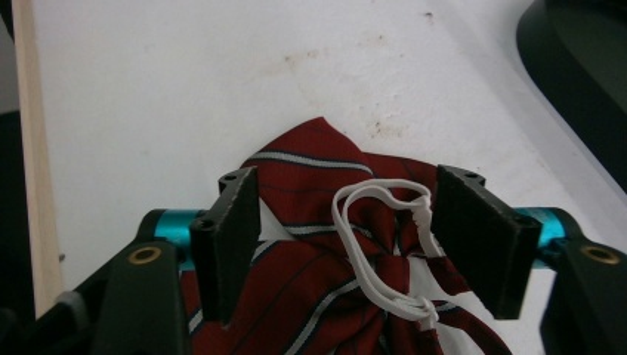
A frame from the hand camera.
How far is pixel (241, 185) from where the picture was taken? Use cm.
roughly 9.0 cm

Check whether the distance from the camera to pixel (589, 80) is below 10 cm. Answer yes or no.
no

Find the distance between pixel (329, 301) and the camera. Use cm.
roughly 14.0 cm

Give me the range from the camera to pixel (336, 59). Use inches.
roughly 8.3 in

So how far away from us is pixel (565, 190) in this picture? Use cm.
roughly 19.1 cm

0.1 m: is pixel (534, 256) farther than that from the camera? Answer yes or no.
no

